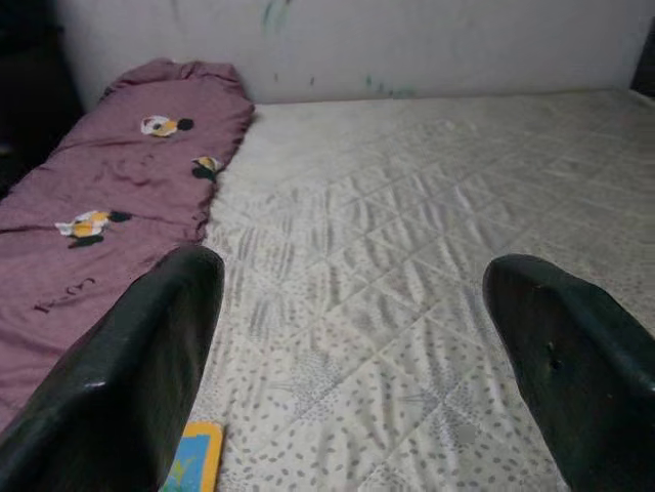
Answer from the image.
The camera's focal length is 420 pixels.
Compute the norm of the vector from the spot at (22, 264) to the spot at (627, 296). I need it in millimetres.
about 938 millimetres
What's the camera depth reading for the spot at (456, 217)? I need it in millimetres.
about 761 millimetres
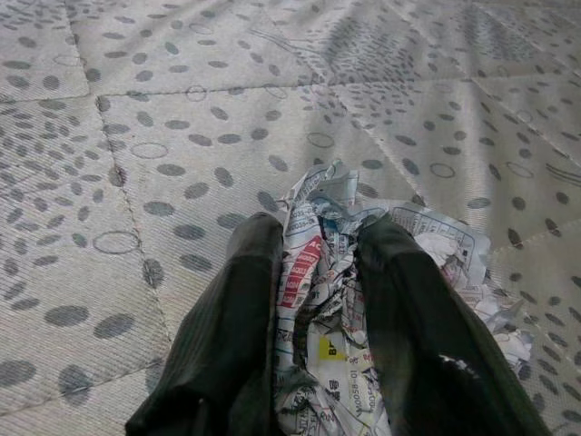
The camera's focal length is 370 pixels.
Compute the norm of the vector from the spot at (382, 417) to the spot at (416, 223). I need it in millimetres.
about 67 millimetres
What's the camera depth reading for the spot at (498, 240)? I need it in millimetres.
about 125 millimetres
